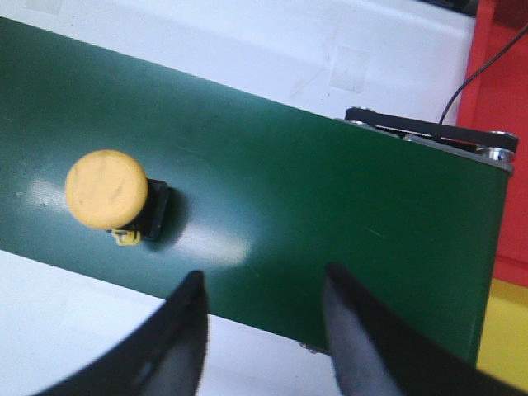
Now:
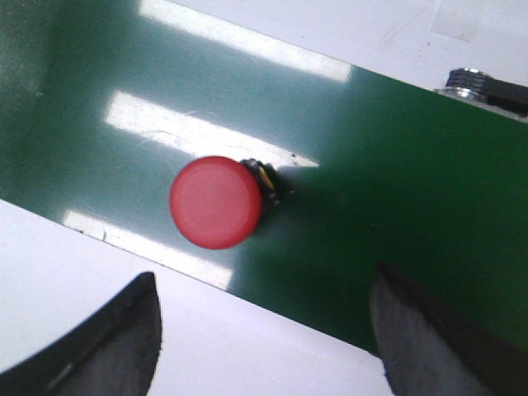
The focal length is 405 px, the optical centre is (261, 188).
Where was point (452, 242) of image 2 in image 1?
[361, 239]
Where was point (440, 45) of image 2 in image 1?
[337, 95]
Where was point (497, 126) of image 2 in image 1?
[384, 144]
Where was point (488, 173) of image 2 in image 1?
[382, 181]
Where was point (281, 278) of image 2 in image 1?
[219, 284]
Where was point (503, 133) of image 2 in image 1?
[389, 149]
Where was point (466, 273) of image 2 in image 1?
[375, 264]
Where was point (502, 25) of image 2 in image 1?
[383, 80]
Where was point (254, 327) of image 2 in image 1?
hidden
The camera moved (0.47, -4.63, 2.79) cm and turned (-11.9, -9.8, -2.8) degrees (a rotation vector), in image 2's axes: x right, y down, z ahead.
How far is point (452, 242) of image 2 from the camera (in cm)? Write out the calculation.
In image 1: (361, 239)
Lens distortion: small
Without the rotation = (361, 239) rotated by (11.9, 9.8, 2.8) degrees = (437, 162)
Disparity in y = 162 - 242 = -80 px
Pixels from centre = 162 - 188 = -26 px
Depth = (focal length * move down - pixels from centre * move ahead) / disparity = (405 * (-4.63) - (-26) * 2.79) / (-80) = (-1875.15 - (-72.54)) / (-80) = -1802.61 / (-80) = 22.5 cm
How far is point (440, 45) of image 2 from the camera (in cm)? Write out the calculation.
In image 1: (337, 95)
Lens distortion: small
Without the rotation = (337, 95) rotated by (11.9, 9.8, 2.8) degrees = (428, -1)
Disparity in y = -1 - 45 = -46 px
Pixels from centre = -1 - 188 = -189 px
Depth = (focal length * move down - pixels from centre * move ahead) / disparity = (405 * (-4.63) - (-189) * 2.79) / (-46) = (-1875.15 - (-527.31)) / (-46) = -1347.84 / (-46) = 29.3 cm
